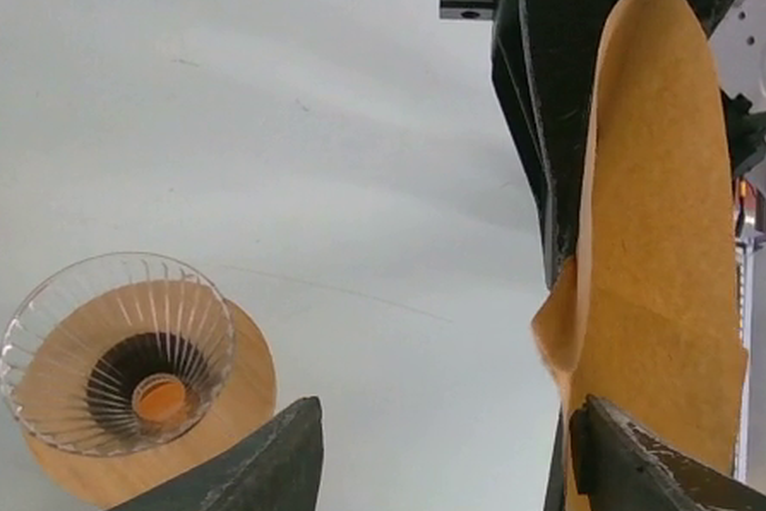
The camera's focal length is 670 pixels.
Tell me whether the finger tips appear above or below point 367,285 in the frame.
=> Below.
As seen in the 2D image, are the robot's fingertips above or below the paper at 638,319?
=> Below.
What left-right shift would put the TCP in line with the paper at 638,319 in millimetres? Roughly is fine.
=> Right by 40 millimeters.
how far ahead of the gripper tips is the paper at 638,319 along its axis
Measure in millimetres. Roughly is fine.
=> Approximately 12 millimeters.
